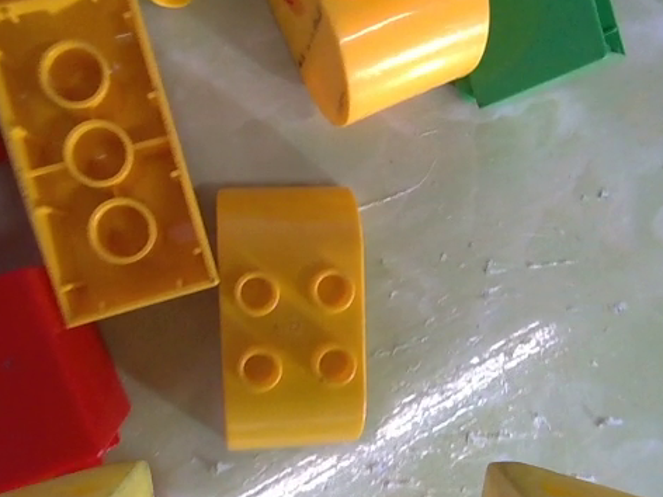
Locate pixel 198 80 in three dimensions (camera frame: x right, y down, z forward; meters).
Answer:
(-0.032, -0.040, 0.134)

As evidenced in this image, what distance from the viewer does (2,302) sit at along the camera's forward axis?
9.7 centimetres

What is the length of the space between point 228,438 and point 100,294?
0.04 metres

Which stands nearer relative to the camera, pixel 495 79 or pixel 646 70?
pixel 495 79

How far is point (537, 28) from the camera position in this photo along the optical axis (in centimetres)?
12.4

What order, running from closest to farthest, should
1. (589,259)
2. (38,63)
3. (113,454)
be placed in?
(38,63) < (113,454) < (589,259)

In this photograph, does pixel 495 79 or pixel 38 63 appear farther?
pixel 495 79

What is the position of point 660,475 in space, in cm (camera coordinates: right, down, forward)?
(9.4, 6.5, 15.6)

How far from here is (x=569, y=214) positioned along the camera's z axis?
0.495 feet

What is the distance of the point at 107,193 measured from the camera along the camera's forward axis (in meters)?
0.11

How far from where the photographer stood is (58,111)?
110 millimetres

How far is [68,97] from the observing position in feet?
0.36

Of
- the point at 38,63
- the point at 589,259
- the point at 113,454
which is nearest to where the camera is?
the point at 38,63

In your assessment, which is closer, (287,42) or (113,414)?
(113,414)

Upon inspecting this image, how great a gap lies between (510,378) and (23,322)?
11.8 cm

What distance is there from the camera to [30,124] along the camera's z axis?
0.356 ft

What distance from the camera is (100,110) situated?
11.2 cm

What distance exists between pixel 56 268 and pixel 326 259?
55mm

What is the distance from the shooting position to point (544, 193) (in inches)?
5.89

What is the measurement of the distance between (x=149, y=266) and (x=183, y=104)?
0.04m

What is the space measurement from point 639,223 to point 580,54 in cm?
5.8

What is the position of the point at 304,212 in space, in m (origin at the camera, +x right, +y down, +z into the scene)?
(-0.006, -0.008, 0.124)

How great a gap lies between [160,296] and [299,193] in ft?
0.13
